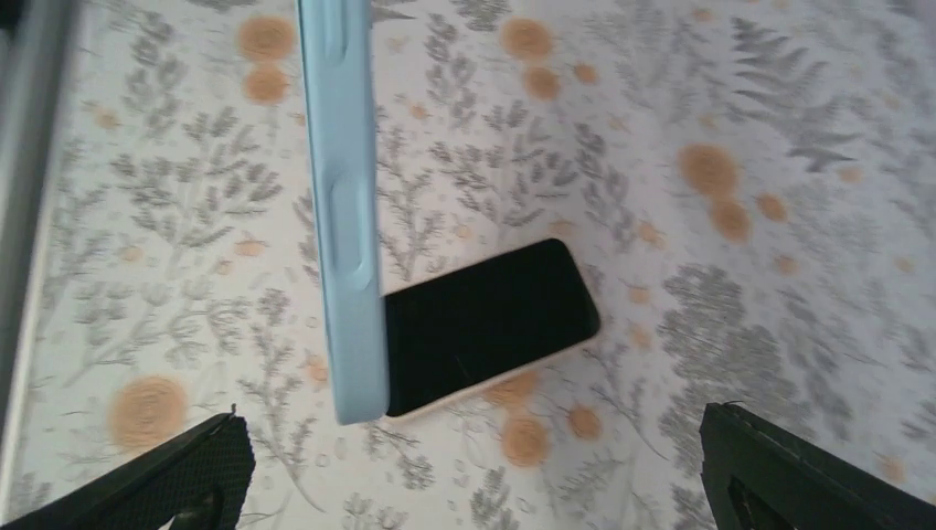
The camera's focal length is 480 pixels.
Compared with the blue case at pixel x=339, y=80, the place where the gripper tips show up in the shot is lower.
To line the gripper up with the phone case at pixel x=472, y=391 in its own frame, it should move 0.2 in to the left and 4.6 in down.
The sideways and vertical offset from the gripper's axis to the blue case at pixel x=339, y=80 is 1.1 in to the left and 2.6 in up.
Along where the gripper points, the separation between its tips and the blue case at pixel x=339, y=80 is 1.0 in.
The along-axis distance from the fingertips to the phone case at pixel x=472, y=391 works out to 6.1 in.
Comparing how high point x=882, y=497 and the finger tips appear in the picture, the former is lower.
